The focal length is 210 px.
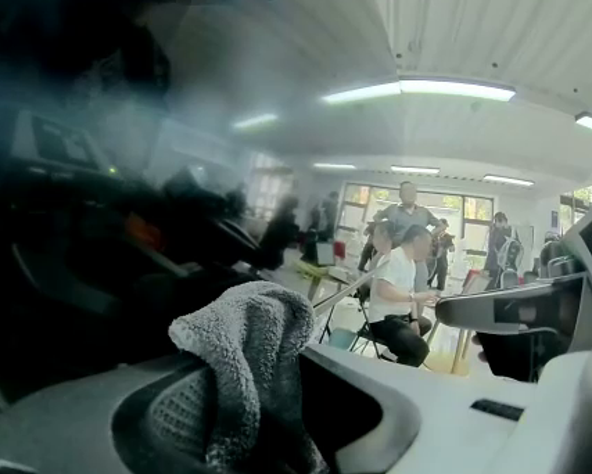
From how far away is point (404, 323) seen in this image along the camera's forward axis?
1463mm

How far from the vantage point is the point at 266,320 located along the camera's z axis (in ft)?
0.306

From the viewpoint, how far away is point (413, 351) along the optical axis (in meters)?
1.267

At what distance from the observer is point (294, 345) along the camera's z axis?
95 mm

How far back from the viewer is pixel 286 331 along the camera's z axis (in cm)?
9.7

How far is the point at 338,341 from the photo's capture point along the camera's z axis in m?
1.966

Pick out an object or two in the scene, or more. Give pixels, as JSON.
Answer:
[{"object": "cloth", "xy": [250, 372]}, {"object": "glossy screen", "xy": [28, 169]}]

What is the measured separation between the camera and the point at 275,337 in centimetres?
9.3

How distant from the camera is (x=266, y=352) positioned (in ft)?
0.296
